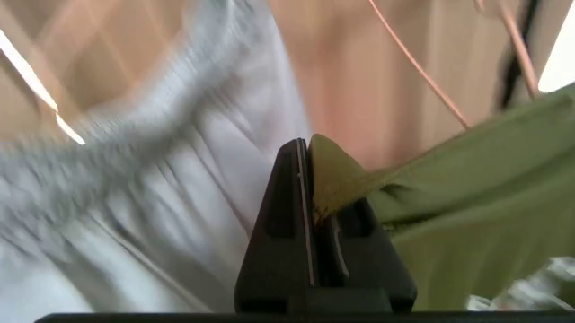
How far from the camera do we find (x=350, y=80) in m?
0.60

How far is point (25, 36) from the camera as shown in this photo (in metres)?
0.35

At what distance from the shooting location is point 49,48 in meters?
0.37

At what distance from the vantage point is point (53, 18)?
357 mm

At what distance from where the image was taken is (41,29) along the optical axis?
35.8 cm
